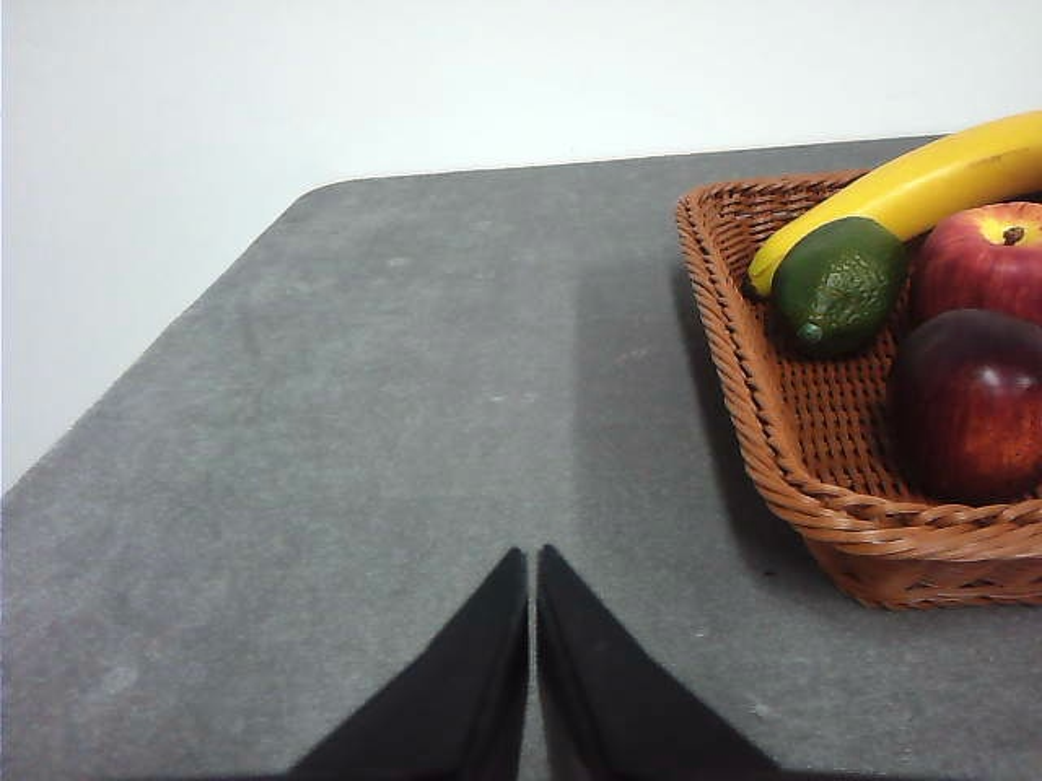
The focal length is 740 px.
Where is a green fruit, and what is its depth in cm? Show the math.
Pixel: (840, 277)
Edges: (796, 343), (880, 227)
Span in pixels = √((880 − 796)² + (343 − 227)²) = 143 px
Real span ≈ 6.9 cm
Depth = focal length × real span ÷ span in pixels = 740 × 6.9 ÷ 143 = 35.7 cm
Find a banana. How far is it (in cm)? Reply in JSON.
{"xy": [985, 163], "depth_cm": 36.8}
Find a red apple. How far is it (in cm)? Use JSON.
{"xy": [979, 261], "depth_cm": 30.0}
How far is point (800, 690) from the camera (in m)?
0.23
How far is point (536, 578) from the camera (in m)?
0.27
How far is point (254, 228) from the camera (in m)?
0.75
